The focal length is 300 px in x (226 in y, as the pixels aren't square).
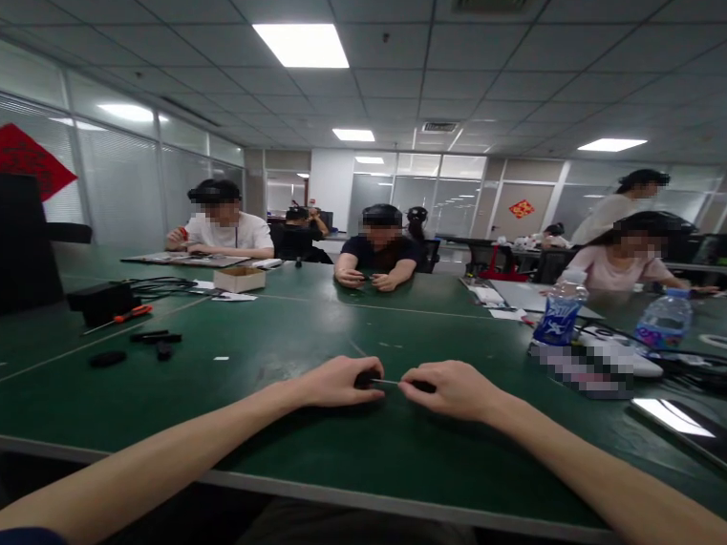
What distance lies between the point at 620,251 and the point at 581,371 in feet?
3.971

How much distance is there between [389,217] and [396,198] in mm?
4825

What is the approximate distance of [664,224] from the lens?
1241 mm

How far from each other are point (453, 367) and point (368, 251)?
1.110m

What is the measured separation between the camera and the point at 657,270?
153.0cm

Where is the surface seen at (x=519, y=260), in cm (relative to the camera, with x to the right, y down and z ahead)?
(208.8, -21.2, 397.8)

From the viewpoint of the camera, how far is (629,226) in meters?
1.376

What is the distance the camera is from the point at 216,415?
0.981ft

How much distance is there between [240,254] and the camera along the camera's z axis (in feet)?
4.891

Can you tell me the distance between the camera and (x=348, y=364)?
386mm

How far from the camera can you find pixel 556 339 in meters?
0.618

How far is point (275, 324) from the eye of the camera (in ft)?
2.196

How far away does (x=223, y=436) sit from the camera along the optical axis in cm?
28.4

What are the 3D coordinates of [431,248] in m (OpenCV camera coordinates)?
(0.621, -0.293, 2.731)

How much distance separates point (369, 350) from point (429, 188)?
5784 millimetres

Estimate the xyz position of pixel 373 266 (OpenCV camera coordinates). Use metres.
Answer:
(0.049, -0.038, 1.497)
